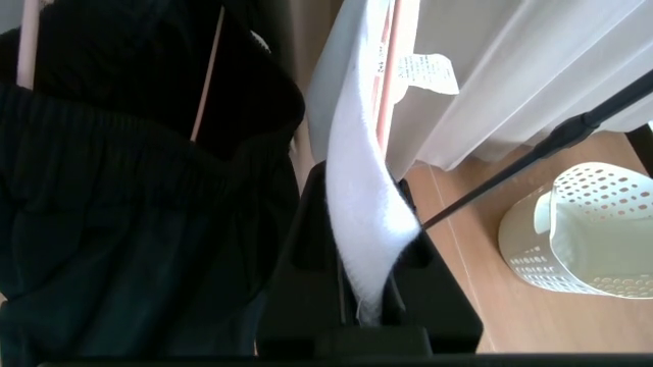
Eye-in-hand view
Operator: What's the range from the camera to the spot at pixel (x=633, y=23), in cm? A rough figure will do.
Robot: ~55 cm
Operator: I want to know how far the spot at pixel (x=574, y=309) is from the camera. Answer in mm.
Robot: ~1114 mm
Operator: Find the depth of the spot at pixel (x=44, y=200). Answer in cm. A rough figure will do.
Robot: ~12 cm
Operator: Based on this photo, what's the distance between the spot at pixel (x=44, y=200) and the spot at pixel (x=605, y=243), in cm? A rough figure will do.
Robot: ~142 cm
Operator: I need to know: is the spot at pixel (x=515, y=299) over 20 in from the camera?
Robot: yes
